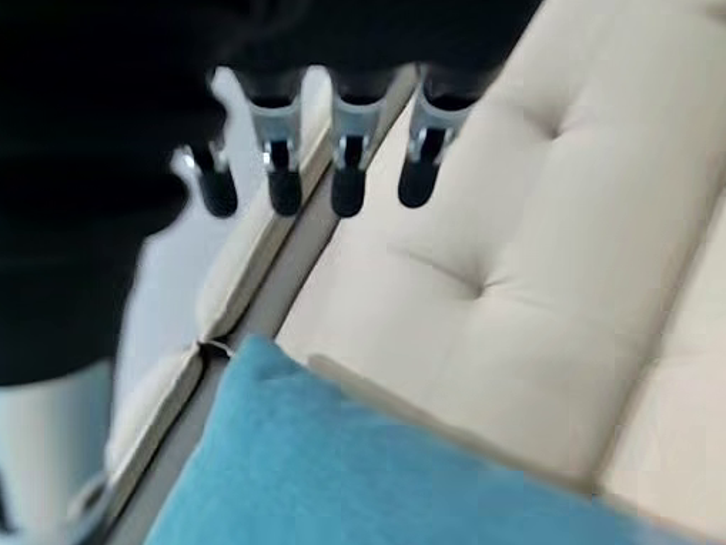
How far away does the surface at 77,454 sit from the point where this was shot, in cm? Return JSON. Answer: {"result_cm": 8.8}
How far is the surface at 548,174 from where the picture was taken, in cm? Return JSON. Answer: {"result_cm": 50.2}
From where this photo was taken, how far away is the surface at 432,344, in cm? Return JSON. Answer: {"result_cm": 45.4}
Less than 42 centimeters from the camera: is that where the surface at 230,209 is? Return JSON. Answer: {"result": true}
